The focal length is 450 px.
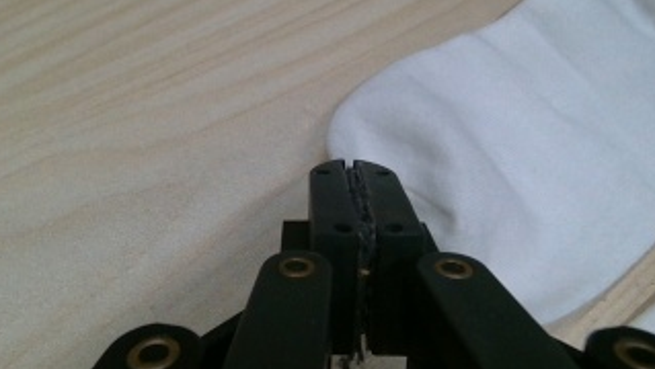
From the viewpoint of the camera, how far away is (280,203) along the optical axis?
115 millimetres

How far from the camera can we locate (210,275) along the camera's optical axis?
0.346ft

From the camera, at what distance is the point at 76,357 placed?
0.094 metres

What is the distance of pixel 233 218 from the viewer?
112mm

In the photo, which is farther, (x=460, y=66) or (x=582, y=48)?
(x=582, y=48)

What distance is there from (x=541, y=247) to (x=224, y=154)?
0.267 ft

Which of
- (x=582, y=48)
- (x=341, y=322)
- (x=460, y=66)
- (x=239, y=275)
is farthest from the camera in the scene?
(x=582, y=48)

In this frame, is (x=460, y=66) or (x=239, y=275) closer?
(x=239, y=275)

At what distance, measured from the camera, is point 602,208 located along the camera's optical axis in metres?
0.129

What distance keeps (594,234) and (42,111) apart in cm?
15.5

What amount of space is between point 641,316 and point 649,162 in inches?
2.00

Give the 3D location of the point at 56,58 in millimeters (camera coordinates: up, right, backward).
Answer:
(37, -78, -124)

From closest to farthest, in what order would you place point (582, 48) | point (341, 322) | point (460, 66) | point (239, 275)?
point (341, 322)
point (239, 275)
point (460, 66)
point (582, 48)

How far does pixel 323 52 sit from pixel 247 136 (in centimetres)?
3.9

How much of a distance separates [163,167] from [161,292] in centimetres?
3.3

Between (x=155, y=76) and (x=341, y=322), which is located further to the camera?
(x=155, y=76)

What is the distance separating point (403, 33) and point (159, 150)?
0.086 metres

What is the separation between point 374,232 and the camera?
3.07 inches

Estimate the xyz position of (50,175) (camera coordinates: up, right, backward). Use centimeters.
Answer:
(0.2, -7.1, -11.0)

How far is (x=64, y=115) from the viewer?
117 millimetres

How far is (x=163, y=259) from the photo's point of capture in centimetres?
10.5

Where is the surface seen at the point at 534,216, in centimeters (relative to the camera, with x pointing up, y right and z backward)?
(-0.7, 4.9, -10.7)

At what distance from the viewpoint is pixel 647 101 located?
149 millimetres
